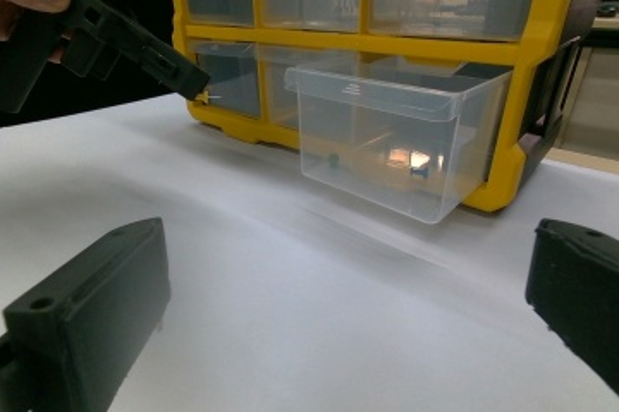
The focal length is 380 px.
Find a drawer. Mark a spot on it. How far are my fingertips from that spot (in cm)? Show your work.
Where the fingertips would meet: at (342, 227), depth ≈ 11.2 cm
Drawer: at (396, 146), depth ≈ 22.6 cm
Forward = object depth − fingertip depth = 22.6 − 11.2 = 11.4 cm
Right of the fingertips ≈ 4.2 cm
Down from the fingertips ≈ -4.2 cm
Straight-line distance = √(forward² + right² + down²) = √(11.4² + 4.2² + (-4.2)²) = 12.9 cm
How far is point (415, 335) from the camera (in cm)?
18.3
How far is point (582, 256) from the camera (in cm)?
6.8
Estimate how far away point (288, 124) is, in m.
0.388
